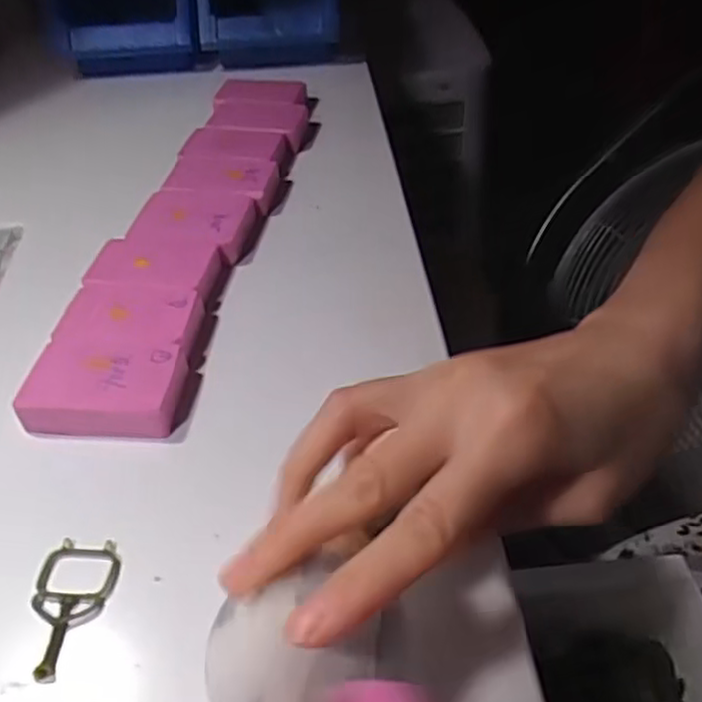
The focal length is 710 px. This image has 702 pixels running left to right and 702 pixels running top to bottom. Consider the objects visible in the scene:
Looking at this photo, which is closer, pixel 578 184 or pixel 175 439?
pixel 175 439

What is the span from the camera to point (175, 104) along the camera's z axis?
659mm

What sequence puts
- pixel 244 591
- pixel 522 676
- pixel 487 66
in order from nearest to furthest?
1. pixel 244 591
2. pixel 522 676
3. pixel 487 66

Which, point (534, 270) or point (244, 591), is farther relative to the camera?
point (534, 270)

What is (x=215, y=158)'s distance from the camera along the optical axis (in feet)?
1.603

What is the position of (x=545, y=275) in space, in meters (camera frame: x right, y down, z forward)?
(0.266, -0.103, 0.962)

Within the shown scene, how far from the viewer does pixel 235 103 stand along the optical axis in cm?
53.8

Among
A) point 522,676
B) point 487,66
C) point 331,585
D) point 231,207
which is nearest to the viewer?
point 331,585

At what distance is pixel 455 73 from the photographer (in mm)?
773

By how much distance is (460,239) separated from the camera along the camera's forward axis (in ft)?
2.984

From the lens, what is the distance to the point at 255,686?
188 mm

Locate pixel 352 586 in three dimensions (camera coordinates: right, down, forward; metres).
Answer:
(0.000, 0.060, 0.180)

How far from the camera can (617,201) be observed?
3.046ft

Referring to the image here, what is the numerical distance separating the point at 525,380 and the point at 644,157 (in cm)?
82.5

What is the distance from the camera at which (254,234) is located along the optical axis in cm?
44.2

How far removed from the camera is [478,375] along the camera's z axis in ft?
0.691

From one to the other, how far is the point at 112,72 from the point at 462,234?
46.1 cm

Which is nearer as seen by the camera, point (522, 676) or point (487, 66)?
point (522, 676)

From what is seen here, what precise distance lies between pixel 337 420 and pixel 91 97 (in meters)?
0.545

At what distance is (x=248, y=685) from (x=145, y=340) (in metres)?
0.202

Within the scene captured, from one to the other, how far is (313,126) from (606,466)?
0.422 m

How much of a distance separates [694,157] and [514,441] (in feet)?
2.879

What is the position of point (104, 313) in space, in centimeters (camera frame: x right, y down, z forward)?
(-12.6, -1.9, 36.1)
